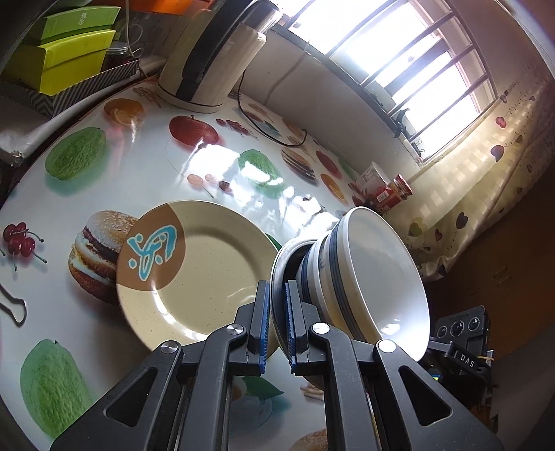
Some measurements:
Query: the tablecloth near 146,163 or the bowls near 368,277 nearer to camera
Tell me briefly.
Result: That would be the bowls.
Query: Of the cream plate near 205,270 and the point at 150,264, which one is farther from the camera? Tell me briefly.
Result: The cream plate near 205,270 is the more distant one.
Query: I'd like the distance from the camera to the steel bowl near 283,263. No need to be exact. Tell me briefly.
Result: The steel bowl near 283,263 sits about 13 cm away.
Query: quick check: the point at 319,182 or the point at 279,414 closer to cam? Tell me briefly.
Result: The point at 279,414 is closer.
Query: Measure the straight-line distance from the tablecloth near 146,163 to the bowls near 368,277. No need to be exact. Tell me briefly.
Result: ~25 cm
